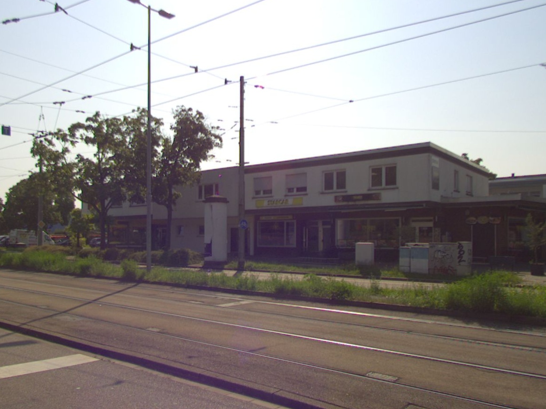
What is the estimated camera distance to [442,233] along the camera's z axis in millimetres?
29648

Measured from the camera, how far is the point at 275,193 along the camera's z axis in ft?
112

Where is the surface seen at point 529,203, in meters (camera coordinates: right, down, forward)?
(14.08, 0.00, 28.31)

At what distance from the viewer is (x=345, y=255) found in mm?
27461

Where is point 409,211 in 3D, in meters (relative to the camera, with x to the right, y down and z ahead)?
(8.33, 0.47, 30.68)

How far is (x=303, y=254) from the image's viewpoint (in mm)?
29829

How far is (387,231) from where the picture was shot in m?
40.3

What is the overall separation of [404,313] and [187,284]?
22.5 ft

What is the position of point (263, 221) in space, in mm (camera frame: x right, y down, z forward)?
(-806, 1287, 36909)

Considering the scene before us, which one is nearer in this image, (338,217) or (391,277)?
(391,277)

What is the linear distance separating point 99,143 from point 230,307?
27.1 metres

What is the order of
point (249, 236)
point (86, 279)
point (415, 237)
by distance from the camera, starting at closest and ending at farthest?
1. point (86, 279)
2. point (415, 237)
3. point (249, 236)

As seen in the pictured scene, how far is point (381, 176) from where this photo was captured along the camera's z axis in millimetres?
36945

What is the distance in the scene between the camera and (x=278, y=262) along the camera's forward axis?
1235 inches

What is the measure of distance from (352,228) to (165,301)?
25.6 m

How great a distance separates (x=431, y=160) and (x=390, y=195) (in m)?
2.93

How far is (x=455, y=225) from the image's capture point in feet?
99.5

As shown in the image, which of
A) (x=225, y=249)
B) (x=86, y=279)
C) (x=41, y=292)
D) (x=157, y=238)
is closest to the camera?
(x=41, y=292)

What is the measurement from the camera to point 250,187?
1394 inches

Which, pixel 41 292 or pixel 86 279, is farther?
pixel 86 279

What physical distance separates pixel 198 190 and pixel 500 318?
31144mm

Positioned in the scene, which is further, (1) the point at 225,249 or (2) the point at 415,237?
(1) the point at 225,249

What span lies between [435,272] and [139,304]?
14.8 m
